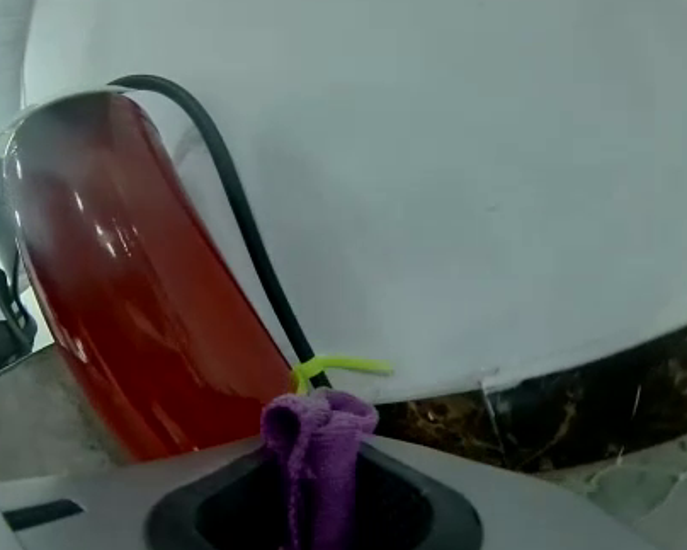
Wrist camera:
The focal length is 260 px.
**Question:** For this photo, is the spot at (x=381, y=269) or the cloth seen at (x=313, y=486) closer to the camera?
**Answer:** The nearer one is the cloth seen at (x=313, y=486).

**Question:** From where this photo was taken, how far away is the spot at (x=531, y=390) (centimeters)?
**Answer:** 12.9 cm from the camera.

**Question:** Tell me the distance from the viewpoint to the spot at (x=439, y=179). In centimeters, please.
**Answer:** Estimated at 13.1 cm.

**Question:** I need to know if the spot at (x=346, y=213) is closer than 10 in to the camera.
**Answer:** yes

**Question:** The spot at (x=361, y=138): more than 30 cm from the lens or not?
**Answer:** no

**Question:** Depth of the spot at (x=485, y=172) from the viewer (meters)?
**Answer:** Approximately 0.119 m.

